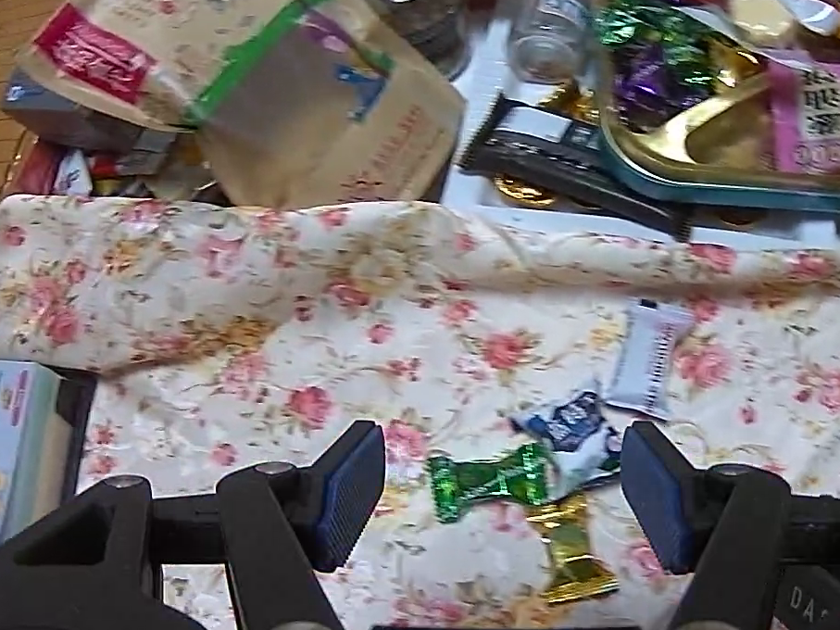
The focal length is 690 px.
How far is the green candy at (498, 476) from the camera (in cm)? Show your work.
True size ≈ 6.1 cm
Edge pixels: (431, 489), (551, 466)
Apparent size = √((551 - 431)² + (489 - 466)²) = 122 px
Depth = focal length · true size / apparent size = 690 · 6.1 / 122 = 34.5 cm
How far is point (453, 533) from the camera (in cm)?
32.9
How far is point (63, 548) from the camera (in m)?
0.073
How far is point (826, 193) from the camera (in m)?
0.354
